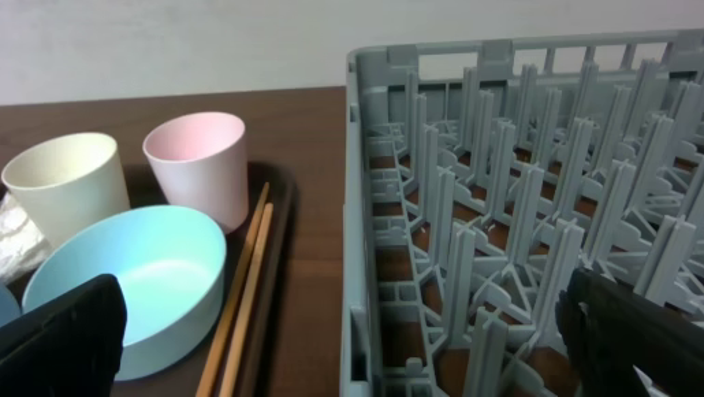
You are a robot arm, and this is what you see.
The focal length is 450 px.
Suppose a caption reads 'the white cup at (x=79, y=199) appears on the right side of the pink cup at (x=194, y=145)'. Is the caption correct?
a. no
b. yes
a.
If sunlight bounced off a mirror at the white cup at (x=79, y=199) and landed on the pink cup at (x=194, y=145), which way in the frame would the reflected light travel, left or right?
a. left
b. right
b.
